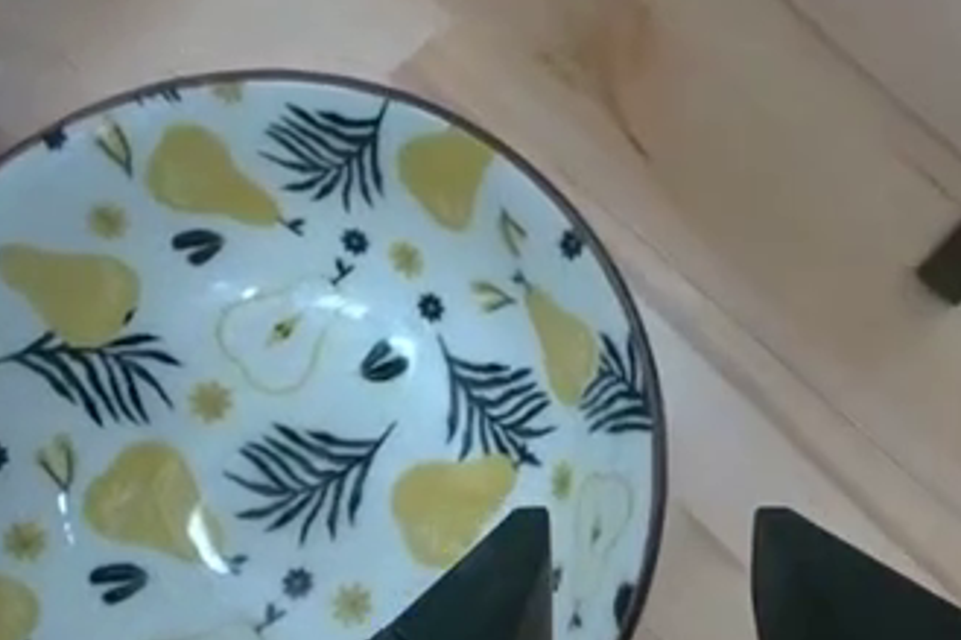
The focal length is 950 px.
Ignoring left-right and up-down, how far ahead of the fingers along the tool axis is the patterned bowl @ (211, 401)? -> 6.3 cm
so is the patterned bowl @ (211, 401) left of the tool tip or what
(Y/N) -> Y
